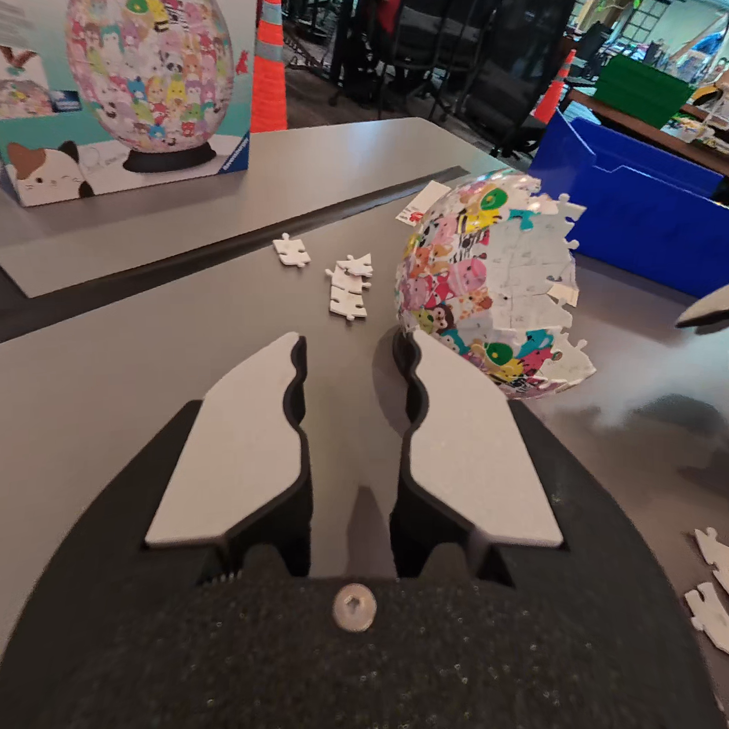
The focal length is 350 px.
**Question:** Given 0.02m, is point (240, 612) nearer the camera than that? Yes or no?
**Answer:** no

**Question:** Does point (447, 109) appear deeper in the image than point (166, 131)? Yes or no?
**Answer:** yes

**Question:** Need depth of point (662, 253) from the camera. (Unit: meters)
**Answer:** about 0.439m

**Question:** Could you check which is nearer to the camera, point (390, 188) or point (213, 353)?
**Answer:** point (213, 353)

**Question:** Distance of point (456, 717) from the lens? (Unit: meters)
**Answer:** about 0.041m

